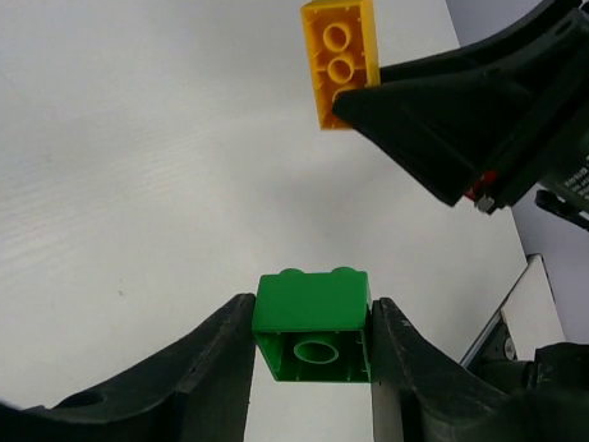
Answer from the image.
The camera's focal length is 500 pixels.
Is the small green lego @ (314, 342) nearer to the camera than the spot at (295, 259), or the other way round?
small green lego @ (314, 342)
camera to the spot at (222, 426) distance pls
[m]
0.103
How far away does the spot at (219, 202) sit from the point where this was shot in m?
0.371
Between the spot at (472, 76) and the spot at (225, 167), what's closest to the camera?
spot at (472, 76)
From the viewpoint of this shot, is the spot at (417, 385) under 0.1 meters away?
yes
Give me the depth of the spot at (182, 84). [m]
0.367
